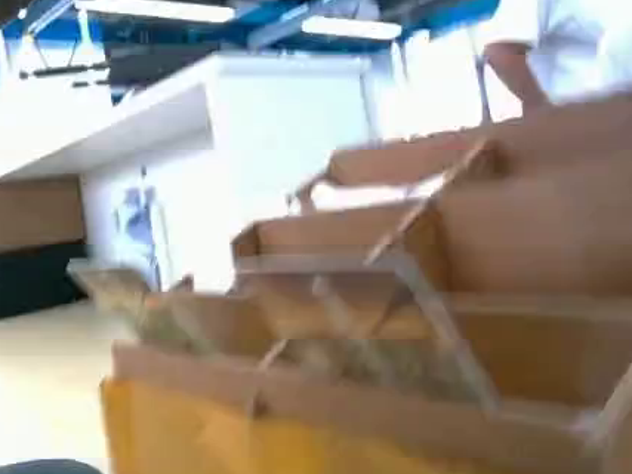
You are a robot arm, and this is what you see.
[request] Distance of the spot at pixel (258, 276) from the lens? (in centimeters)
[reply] ~16.1 cm
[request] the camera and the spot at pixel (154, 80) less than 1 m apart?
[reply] Yep
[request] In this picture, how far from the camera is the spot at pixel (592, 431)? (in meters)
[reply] ~0.126 m
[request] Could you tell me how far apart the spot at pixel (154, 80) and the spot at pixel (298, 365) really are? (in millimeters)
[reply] ~518 mm
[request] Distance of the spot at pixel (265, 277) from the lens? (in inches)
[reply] ~6.2 in
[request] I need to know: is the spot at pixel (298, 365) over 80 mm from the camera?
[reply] Yep
